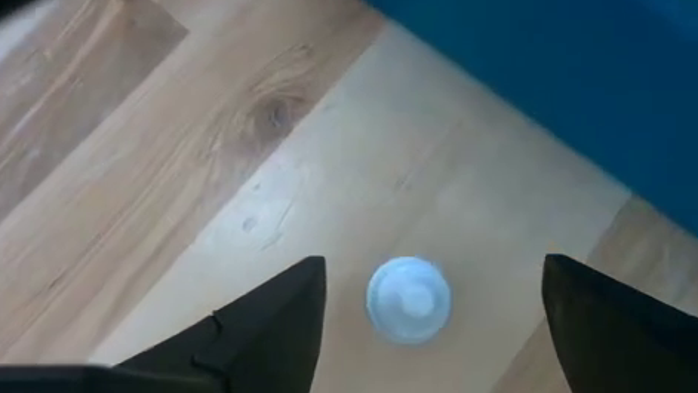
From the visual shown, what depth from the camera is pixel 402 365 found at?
0.129 meters

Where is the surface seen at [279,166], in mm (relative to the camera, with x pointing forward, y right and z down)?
(141, -20, -8)

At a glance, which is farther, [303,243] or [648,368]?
[303,243]

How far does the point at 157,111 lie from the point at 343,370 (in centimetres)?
9.1

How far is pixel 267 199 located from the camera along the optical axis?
13.9 centimetres

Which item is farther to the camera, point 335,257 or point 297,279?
point 335,257

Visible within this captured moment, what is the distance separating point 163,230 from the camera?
5.47 inches

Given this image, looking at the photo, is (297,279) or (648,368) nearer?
(648,368)

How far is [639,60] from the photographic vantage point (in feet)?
0.287

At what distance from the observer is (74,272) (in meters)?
0.138

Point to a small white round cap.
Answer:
(408, 298)

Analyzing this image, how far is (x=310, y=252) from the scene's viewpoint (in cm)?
13.6

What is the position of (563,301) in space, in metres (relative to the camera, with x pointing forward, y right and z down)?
(0.090, 0.042, 0.021)

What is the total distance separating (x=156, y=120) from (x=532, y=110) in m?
0.109

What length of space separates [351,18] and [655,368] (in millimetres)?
124

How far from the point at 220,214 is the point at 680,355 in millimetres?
114

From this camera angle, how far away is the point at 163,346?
6.9 cm

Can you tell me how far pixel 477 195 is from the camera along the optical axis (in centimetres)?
13.7
